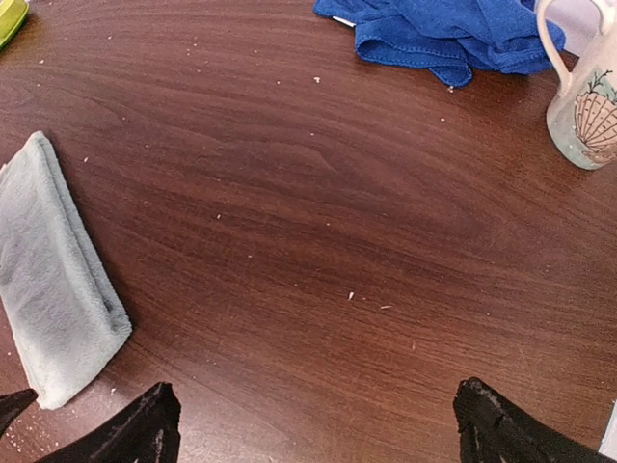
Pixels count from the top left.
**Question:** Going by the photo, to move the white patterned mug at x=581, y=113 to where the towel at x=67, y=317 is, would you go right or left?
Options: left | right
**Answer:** left

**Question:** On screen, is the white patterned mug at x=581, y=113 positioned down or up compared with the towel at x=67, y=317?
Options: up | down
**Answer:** up

